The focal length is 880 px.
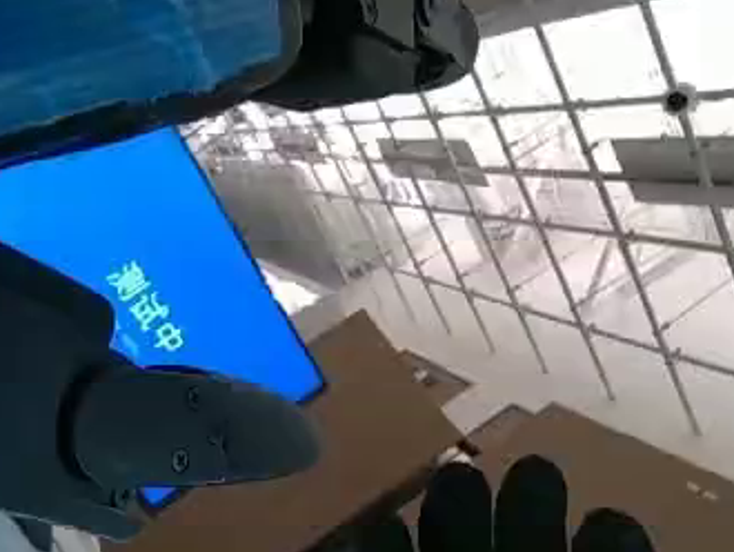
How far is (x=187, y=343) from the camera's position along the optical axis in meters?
0.996

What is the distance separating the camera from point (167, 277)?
979mm

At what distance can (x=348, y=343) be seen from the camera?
131.91 inches

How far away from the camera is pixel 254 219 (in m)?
5.264

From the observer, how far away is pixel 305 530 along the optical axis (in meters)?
2.848

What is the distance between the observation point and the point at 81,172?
919 millimetres

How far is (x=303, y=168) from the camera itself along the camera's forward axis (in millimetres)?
5340
